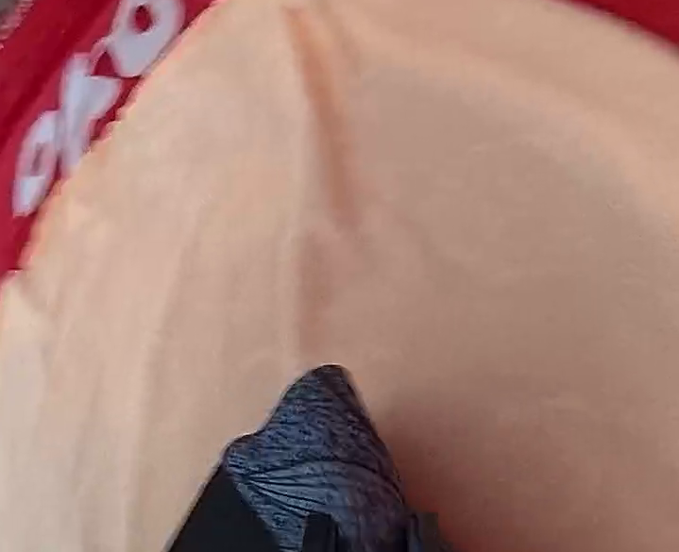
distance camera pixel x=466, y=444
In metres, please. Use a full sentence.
Pixel x=466, y=444 has a depth from the camera of 0.157 metres.
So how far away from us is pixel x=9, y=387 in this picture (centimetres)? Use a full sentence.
Pixel x=9, y=387 is at a depth of 33.0 centimetres.
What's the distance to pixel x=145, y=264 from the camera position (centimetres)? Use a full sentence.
Pixel x=145, y=264 is at a depth of 26.7 centimetres.
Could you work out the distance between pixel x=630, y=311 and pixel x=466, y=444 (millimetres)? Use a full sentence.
From pixel x=630, y=311 to pixel x=466, y=444 it is 59 millimetres.
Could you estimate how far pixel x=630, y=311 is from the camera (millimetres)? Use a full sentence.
The estimated depth of pixel x=630, y=311 from the camera is 141 millimetres.
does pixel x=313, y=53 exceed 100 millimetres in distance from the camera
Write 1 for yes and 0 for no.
1
